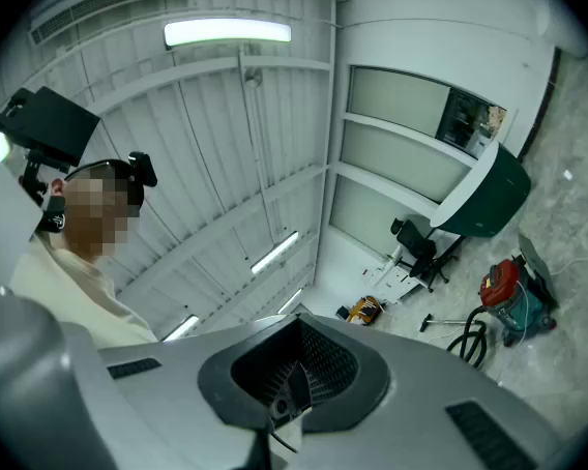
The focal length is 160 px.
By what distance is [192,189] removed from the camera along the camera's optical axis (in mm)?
1559

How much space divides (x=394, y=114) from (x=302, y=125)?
1.38m

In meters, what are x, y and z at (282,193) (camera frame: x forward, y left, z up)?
(2.417, 0.187, 0.659)

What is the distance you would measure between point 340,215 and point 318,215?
21.19 inches

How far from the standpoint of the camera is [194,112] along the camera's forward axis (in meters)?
1.13

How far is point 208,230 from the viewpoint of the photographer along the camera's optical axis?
74.57 inches

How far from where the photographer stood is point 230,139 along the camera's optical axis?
1.56m

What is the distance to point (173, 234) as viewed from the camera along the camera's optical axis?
5.324 ft

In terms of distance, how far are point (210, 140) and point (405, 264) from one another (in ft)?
10.71

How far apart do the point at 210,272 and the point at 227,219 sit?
1010mm

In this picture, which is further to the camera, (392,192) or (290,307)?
(290,307)

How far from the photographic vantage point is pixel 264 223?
273.3 cm

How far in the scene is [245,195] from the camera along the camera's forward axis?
218.0 centimetres

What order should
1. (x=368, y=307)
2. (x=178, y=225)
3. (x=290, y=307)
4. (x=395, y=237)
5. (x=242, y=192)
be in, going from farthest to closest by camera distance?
(x=290, y=307)
(x=368, y=307)
(x=395, y=237)
(x=242, y=192)
(x=178, y=225)

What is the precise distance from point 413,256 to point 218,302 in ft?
12.82

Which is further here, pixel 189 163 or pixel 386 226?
pixel 386 226

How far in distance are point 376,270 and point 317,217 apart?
1.97 m

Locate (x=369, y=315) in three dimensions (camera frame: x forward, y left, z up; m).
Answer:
(3.847, -2.110, -2.248)

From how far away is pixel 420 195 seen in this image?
6.833 feet

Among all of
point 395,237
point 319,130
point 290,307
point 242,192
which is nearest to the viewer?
point 242,192

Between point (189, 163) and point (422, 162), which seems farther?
point (422, 162)

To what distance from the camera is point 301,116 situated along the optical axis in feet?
6.75

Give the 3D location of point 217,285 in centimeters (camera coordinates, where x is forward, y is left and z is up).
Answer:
(263.3, 139.5, -91.1)
